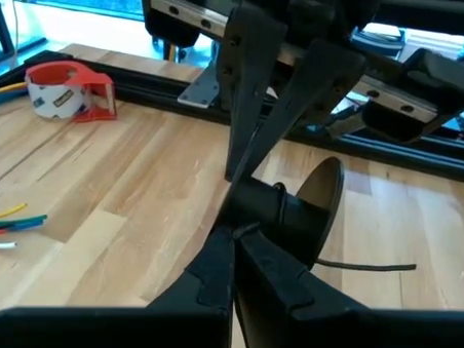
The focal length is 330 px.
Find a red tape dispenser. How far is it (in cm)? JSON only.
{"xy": [72, 91], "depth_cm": 47.6}
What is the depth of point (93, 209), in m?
0.367
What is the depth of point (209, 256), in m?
0.081
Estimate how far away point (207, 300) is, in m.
0.060
